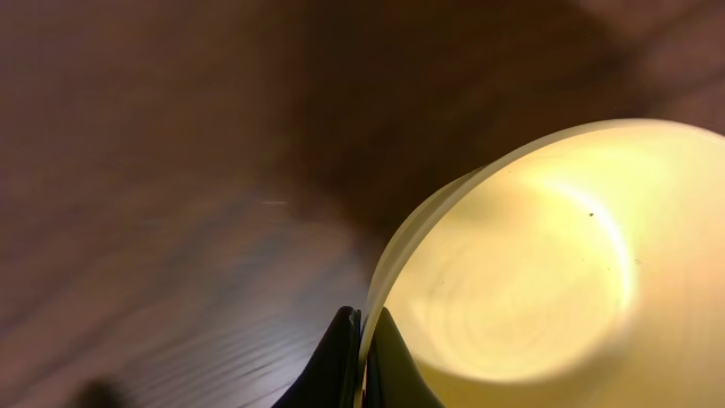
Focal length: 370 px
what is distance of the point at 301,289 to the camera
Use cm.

It's 14.5 cm away.

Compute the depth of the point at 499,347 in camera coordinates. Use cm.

The point at 499,347 sits about 13.2 cm away.

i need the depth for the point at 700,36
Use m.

Approximately 0.132 m.

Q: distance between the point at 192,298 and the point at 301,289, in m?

Around 0.044 m.

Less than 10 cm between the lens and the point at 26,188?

Nope.

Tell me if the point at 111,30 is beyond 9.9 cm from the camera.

Yep.

